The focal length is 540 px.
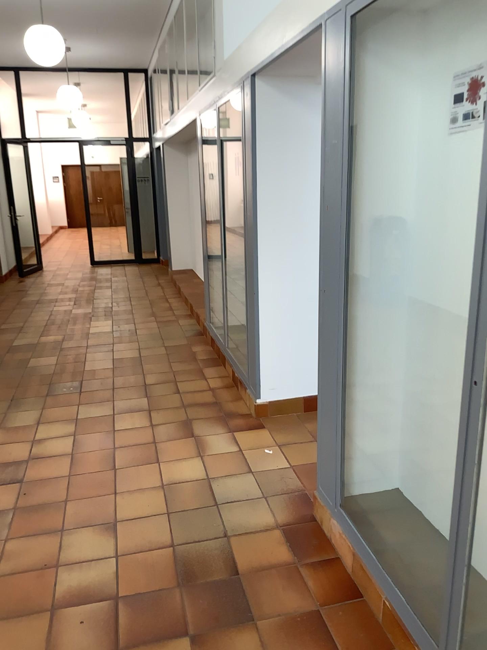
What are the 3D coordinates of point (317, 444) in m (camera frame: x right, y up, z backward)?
(0.33, -0.56, -2.41)

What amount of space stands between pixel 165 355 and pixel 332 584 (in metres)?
3.00

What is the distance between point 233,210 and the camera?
4297mm

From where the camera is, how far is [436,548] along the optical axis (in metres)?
2.14

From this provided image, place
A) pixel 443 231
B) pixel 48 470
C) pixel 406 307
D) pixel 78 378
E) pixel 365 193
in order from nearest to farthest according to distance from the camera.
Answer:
pixel 443 231
pixel 365 193
pixel 406 307
pixel 48 470
pixel 78 378

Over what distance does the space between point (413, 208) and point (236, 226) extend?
83.4 inches

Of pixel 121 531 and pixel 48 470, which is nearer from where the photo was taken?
pixel 121 531

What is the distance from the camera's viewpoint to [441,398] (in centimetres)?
214

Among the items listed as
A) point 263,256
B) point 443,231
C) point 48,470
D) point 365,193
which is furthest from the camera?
point 263,256

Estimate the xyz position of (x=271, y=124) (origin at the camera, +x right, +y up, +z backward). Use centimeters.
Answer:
(18, 118, -329)

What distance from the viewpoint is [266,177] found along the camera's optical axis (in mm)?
3361

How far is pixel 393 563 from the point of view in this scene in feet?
6.80

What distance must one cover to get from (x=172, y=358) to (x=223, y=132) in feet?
6.41

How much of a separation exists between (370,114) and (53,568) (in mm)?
2272

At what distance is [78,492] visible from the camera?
2.81 m

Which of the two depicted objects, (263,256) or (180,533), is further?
(263,256)

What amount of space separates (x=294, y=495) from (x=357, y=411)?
2.03 feet

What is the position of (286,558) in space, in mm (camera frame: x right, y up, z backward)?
(188, -1021, -2289)

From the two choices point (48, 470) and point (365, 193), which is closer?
point (365, 193)

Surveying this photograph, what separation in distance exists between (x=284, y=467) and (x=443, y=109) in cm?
198

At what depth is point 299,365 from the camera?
12.0ft

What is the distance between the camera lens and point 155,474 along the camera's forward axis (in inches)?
117

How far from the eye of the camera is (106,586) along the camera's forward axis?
2.16m
